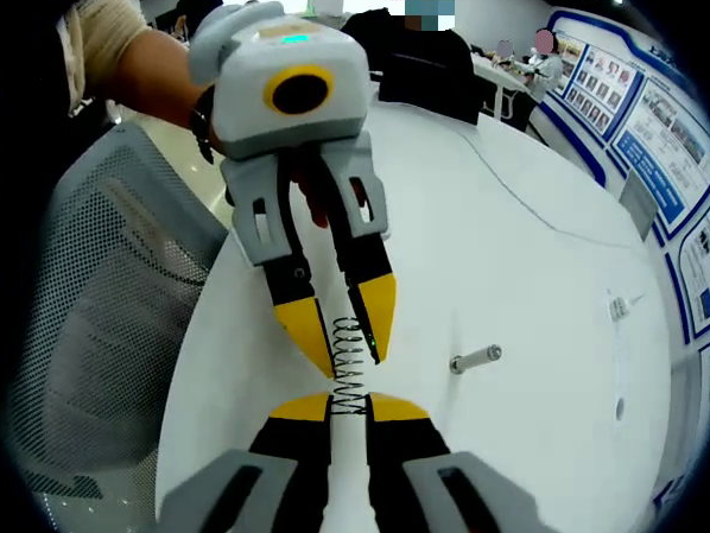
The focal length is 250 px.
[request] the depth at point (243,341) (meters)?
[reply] It's roughly 0.184 m from the lens.
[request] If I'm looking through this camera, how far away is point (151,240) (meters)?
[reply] It's roughly 0.181 m from the lens.
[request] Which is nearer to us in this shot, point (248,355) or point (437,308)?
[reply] Closer: point (248,355)
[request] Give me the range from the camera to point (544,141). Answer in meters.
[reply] Point (544,141) sits about 2.259 m away.
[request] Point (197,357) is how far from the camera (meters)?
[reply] It's about 0.171 m away.
